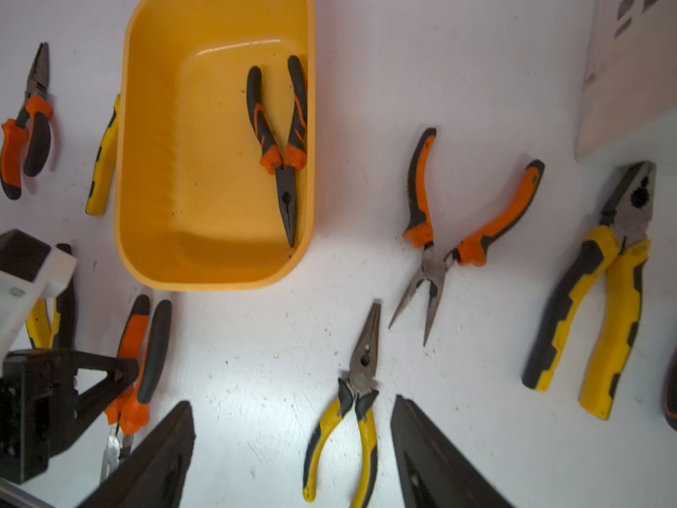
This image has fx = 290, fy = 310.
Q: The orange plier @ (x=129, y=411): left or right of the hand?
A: left
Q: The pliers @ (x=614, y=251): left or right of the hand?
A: right
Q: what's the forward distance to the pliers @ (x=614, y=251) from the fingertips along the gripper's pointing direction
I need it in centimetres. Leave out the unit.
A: 12.8
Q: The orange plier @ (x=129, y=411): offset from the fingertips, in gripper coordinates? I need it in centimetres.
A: 15.6 to the left; 14.5 down; 10.6 forward
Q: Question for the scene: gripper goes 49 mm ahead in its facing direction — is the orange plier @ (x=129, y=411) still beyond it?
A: Yes.
